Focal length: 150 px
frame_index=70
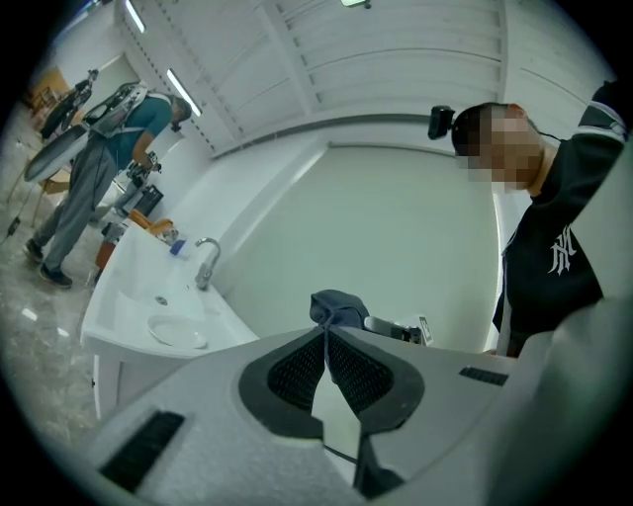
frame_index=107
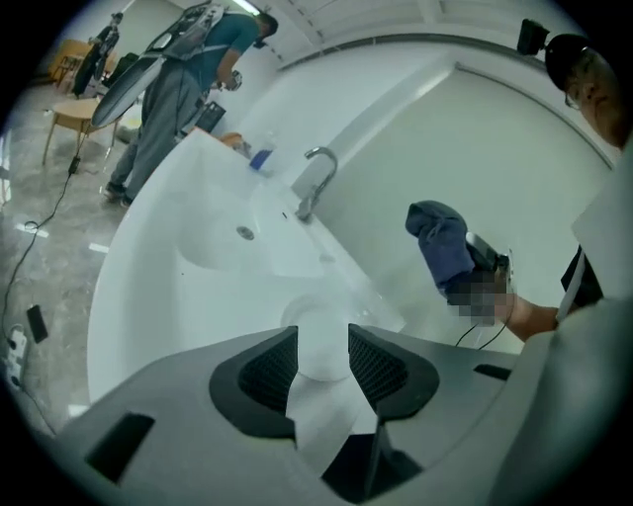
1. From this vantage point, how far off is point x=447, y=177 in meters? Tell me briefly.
Roughly 0.53 m.
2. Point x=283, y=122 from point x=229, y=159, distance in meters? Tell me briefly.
Close to 0.90 m.
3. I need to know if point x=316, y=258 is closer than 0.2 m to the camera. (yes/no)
No.
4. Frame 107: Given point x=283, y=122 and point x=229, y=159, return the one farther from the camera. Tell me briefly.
My answer is point x=283, y=122.
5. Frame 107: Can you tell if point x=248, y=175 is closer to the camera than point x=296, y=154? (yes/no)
Yes.
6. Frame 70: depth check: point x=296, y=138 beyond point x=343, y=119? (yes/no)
Yes.
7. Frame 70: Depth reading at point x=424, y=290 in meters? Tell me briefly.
Around 0.59 m.
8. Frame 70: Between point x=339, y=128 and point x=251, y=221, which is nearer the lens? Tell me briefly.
Closer: point x=251, y=221
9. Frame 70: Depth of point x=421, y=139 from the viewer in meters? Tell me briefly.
1.04 m, roughly.
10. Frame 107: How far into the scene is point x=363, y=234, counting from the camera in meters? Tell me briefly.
I'd estimate 0.70 m.
